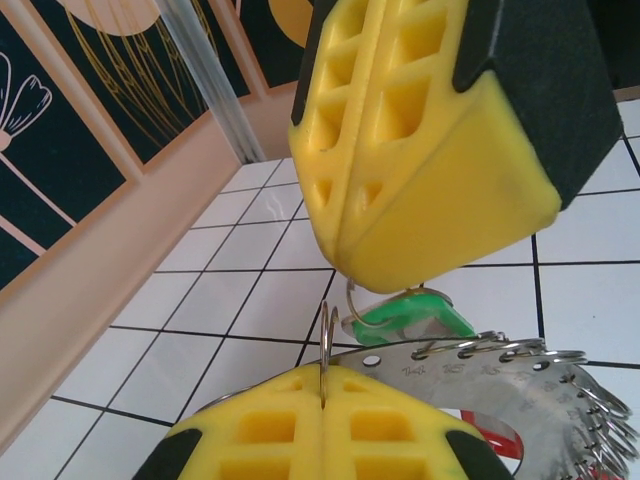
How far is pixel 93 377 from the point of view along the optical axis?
1.477ft

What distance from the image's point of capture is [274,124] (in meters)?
0.795

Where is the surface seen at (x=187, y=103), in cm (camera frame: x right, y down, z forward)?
(-23.9, -25.4, 72.1)

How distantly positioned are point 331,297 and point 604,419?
0.304m

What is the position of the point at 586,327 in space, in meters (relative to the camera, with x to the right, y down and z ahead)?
(0.202, 0.064, 0.295)

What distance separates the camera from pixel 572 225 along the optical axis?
1.230 feet

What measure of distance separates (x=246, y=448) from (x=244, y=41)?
0.759 meters

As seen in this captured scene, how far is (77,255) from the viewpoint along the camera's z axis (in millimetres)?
528

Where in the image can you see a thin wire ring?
(326, 346)

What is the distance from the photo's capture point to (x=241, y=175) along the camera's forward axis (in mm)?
748

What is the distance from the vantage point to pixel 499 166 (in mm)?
62

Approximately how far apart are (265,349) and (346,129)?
13.58 inches

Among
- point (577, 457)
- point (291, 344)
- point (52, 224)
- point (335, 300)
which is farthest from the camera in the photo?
point (52, 224)

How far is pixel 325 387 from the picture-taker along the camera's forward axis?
3.09 inches

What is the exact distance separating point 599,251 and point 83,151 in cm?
62.1

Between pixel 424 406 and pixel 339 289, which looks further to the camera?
pixel 339 289

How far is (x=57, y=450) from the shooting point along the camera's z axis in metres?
0.384

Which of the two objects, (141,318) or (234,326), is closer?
(234,326)
